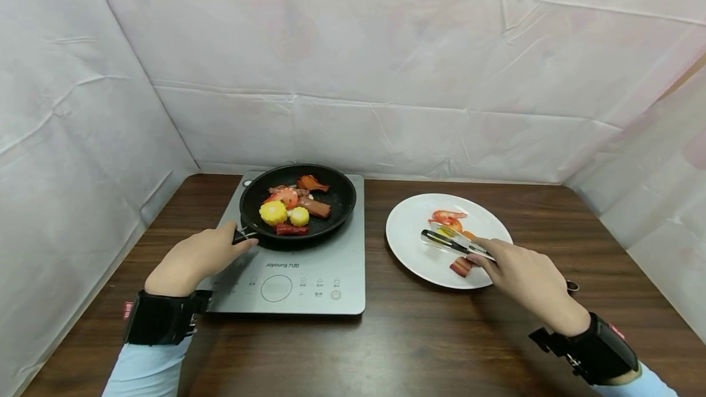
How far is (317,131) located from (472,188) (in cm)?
42.5

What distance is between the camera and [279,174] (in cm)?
56.3

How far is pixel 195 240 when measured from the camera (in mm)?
358

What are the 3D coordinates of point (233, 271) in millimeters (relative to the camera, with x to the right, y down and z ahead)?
(-192, 132, 436)

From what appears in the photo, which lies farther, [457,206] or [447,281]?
[457,206]

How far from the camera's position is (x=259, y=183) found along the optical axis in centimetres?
52.9

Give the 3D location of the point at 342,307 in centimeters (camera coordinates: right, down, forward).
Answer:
(-1.5, 18.1, 40.1)

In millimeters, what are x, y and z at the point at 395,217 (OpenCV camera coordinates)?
(88, 44, 552)

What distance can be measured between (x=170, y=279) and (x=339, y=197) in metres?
0.321

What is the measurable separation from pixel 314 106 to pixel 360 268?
13.70 inches

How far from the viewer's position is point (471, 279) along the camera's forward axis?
18.42 inches

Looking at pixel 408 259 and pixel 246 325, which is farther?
pixel 408 259

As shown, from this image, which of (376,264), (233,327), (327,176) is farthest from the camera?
(327,176)

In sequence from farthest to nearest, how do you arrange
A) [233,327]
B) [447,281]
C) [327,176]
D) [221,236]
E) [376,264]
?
[327,176] > [376,264] > [447,281] > [233,327] > [221,236]

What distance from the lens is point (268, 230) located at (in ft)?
1.555

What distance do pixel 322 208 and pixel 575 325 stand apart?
39.8 centimetres

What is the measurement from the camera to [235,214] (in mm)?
508

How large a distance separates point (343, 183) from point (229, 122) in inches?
10.60

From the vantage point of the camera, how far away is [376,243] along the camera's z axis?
1.803 feet

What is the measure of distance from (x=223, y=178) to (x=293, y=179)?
0.761 feet

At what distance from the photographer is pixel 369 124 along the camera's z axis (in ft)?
1.807

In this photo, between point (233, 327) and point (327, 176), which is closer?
point (233, 327)

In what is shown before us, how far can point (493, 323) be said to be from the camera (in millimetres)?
428
